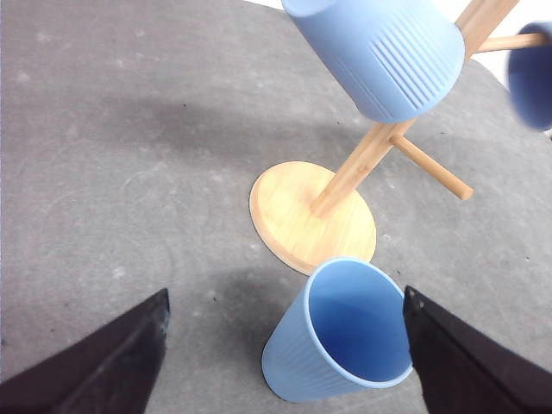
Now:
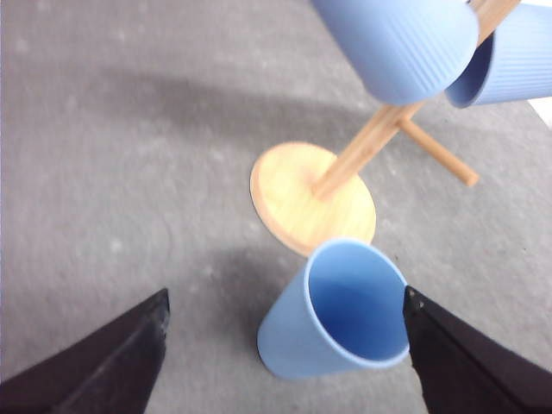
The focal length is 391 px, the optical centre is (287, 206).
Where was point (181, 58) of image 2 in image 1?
[179, 83]
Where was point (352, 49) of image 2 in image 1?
[343, 74]
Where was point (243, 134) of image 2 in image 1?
[242, 155]
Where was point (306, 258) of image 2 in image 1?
[307, 277]
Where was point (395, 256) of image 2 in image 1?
[397, 271]
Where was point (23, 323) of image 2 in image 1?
[28, 354]
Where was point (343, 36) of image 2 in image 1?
[334, 62]
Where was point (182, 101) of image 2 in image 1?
[180, 125]
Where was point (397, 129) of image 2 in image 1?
[391, 145]
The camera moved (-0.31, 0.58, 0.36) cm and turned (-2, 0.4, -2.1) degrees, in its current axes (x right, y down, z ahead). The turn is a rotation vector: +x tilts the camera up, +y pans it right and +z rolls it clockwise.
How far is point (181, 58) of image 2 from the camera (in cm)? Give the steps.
In image 1: (179, 83)
Lens distortion: small
Corrected for the turn = (179, 83) rotated by (2, -0.4, 2.1) degrees = (180, 64)
Parallax in y = 64 − 58 = 6 px, too small to triangulate
Depth by eye ≈ 47.2 cm
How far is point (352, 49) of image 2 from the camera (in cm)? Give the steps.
In image 1: (343, 74)
Lens distortion: small
Corrected for the turn = (343, 74) rotated by (2, -0.4, 2.1) degrees = (346, 61)
Parallax in y = 61 − 49 = 12 px
Pixels from centre = 61 − 206 = -145 px
Depth = (focal length × move down − pixels from centre × move ahead) / parallax = (391 × 0.58 − (-145) × 0.36) / 12 = (226.78 − (-52.2)) / 12 = 278.98 / 12 = 23.2 cm
